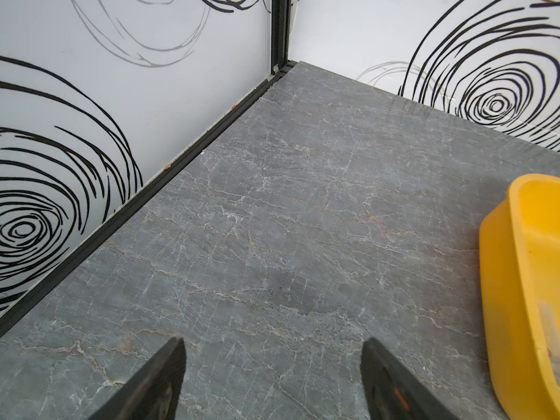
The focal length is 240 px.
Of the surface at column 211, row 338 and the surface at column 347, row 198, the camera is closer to the surface at column 211, row 338.
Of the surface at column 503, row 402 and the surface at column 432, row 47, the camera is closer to the surface at column 503, row 402.
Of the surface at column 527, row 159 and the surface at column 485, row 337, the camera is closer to the surface at column 485, row 337.
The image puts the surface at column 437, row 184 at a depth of 13.6in.
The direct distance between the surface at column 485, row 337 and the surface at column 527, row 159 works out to 12.3in.
